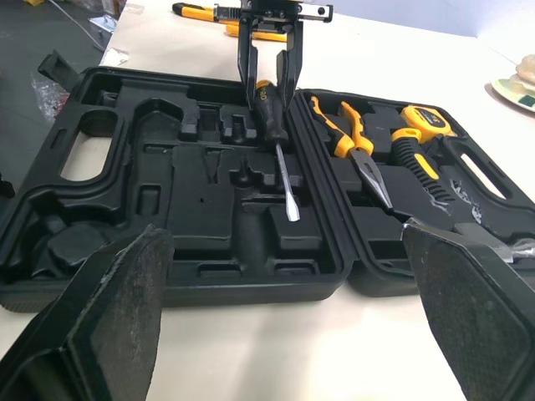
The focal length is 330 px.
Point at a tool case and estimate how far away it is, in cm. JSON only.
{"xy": [188, 170], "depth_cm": 23.2}
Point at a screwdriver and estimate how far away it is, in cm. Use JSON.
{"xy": [268, 102], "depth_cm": 29.4}
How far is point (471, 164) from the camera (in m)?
0.314
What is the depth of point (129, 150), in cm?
23.5
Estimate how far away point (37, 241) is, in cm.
17.9
